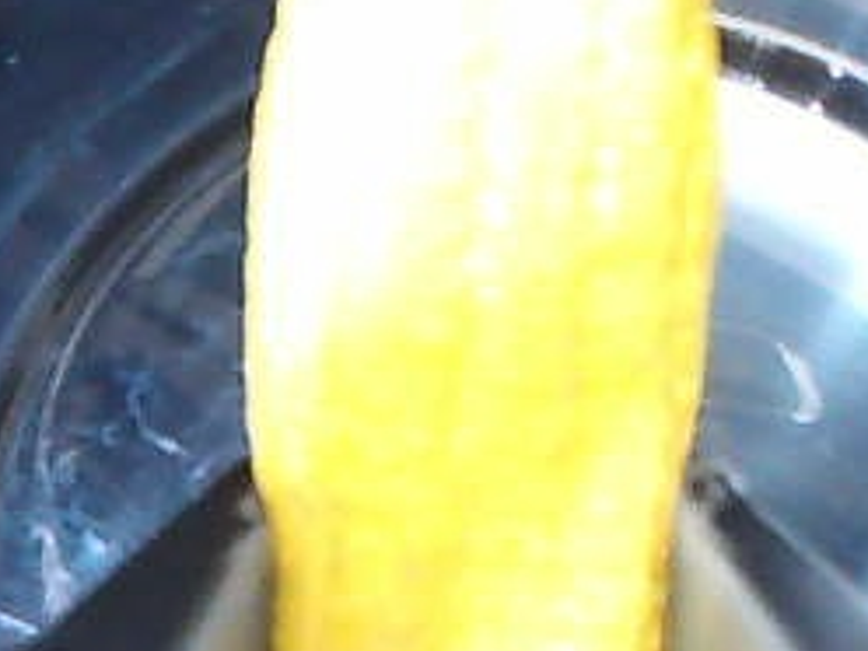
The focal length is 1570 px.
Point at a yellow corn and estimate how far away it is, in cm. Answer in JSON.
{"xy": [484, 243], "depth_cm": 10.8}
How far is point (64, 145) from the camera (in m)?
0.185
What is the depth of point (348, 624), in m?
0.112
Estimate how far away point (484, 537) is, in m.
0.112
